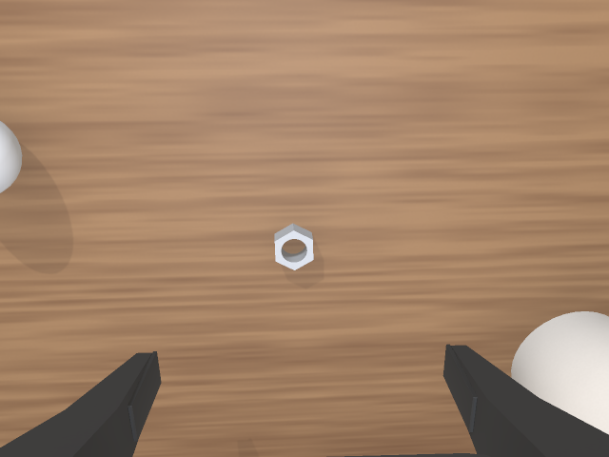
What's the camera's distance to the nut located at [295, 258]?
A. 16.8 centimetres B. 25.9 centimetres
A.

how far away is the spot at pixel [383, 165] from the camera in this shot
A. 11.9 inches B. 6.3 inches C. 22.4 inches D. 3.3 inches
B.

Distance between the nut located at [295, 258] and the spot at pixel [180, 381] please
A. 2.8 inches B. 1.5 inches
A.

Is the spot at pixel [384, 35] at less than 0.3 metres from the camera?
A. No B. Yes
B.

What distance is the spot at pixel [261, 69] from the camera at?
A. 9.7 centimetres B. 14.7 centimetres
B.

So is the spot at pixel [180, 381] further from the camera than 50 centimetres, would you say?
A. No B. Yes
A.

